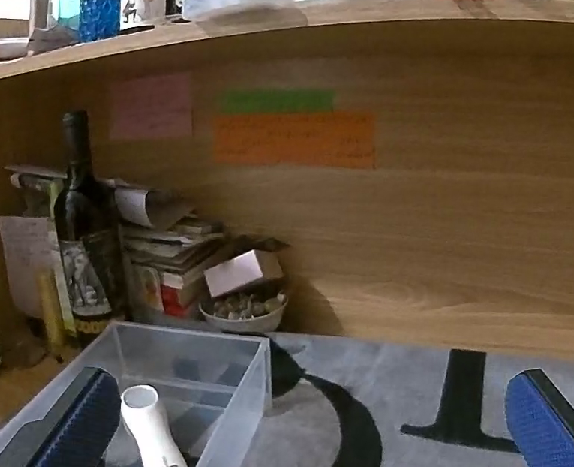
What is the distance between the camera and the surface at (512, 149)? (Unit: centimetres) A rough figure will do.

46 centimetres

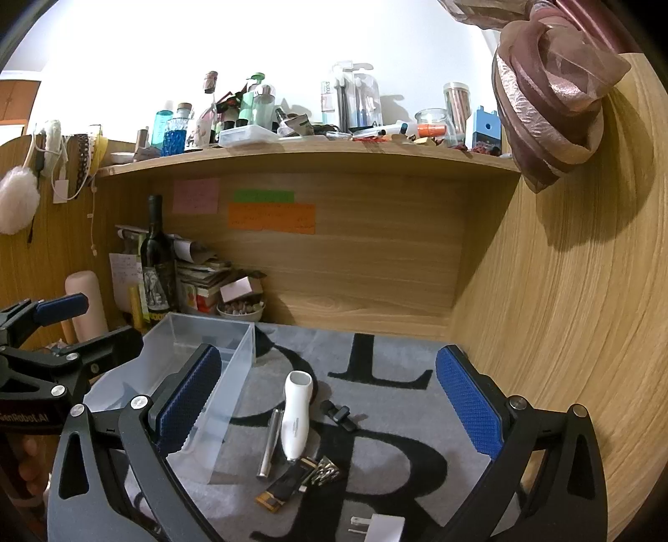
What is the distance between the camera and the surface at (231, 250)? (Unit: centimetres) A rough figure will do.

58 centimetres

